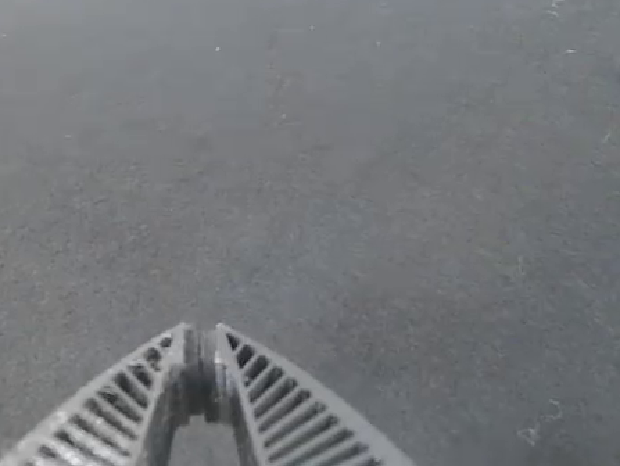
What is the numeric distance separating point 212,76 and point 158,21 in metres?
0.06

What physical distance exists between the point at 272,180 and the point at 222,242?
3.3cm

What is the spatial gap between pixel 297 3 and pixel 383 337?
19.1 cm

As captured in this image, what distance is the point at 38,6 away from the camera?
0.37 m

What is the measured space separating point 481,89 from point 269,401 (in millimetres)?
184

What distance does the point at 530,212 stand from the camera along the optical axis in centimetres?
21.6

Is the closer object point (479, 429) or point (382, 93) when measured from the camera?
point (479, 429)

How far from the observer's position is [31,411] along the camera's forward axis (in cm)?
20.8

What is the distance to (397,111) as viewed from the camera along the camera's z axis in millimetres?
258

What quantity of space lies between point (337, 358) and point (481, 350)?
0.143 ft

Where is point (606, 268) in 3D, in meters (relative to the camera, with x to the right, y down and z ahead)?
(0.091, 0.011, 0.198)

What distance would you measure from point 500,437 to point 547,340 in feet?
0.11

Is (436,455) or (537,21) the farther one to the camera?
(537,21)

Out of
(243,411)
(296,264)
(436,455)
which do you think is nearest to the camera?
(243,411)

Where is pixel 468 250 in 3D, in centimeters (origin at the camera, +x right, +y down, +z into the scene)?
(5.3, 0.6, 21.2)

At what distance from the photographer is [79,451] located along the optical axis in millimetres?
95

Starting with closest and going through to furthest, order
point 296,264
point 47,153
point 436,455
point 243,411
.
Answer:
1. point 243,411
2. point 436,455
3. point 296,264
4. point 47,153

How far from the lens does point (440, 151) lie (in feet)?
0.79

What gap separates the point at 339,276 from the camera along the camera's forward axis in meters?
0.22

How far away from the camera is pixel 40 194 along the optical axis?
10.75 inches

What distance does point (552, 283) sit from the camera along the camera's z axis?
0.653ft

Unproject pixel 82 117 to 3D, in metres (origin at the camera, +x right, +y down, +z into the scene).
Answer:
(-0.109, -0.056, 0.299)

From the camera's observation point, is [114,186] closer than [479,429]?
No
